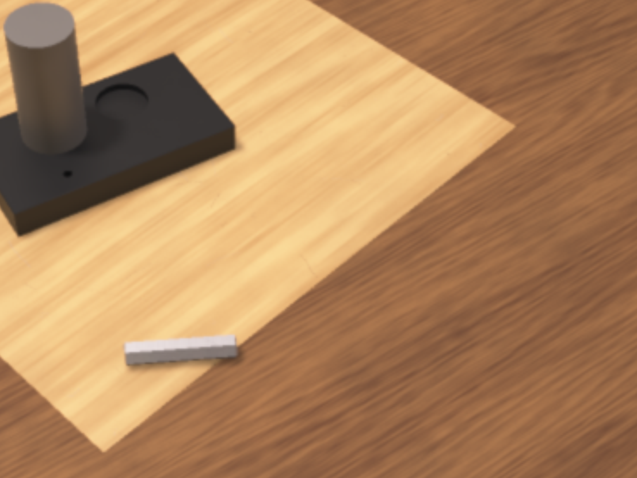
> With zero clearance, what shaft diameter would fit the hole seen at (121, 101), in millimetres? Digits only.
24
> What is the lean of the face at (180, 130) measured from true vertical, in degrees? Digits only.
90
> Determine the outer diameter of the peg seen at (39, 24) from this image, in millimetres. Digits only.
29
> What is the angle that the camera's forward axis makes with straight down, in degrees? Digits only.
42
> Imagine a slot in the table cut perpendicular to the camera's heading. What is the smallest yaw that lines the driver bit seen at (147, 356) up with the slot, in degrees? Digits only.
8
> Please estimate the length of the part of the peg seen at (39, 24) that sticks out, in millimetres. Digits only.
61
